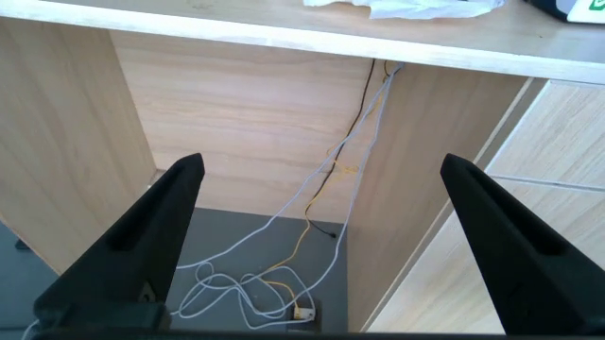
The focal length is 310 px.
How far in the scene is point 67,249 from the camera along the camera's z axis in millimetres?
812

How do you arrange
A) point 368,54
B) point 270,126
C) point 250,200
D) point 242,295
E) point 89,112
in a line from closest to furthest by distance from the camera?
point 368,54 → point 89,112 → point 270,126 → point 242,295 → point 250,200

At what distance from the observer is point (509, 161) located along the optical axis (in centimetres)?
37.5

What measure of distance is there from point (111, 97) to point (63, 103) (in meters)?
0.17

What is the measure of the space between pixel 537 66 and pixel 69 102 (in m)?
0.90

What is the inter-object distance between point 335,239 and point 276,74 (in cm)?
71.0

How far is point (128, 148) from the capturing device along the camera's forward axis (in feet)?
3.30

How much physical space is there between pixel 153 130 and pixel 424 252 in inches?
37.12

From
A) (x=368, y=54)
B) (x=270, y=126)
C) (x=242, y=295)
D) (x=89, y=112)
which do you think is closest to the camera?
(x=368, y=54)

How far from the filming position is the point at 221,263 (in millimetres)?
1222

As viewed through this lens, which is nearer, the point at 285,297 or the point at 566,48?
the point at 566,48

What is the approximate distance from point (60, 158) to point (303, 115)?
635 mm

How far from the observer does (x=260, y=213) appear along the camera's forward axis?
4.484 feet

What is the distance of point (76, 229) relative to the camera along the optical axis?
0.83 metres

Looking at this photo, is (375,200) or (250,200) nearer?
(375,200)

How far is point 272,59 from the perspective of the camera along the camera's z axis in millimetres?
867

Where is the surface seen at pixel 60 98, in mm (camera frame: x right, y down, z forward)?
(-553, -185, 724)

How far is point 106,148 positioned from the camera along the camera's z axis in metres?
0.90

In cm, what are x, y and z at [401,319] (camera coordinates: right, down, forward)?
(23.9, 34.3, 78.4)

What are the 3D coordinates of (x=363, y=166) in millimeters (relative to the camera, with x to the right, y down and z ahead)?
(207, -43, 1103)

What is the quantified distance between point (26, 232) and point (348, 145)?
0.85 metres

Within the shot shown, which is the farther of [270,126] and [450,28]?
[270,126]

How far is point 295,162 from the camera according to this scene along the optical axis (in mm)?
1134
